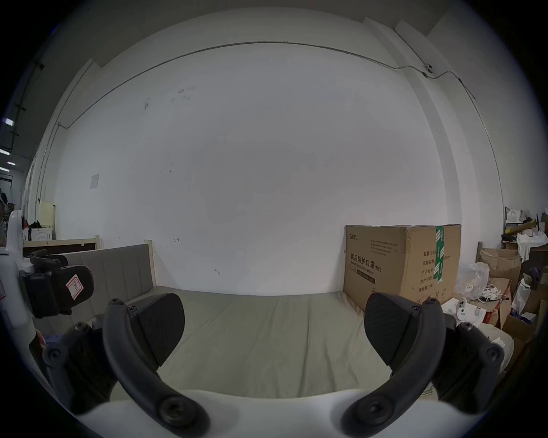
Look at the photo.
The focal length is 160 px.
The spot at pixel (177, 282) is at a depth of 107 centimeters.
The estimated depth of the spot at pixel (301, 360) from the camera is 44 centimeters.
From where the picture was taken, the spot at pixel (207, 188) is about 109 centimeters away.
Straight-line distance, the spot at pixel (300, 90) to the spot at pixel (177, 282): 191 centimeters.
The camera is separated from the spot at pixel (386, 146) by 109 centimeters.
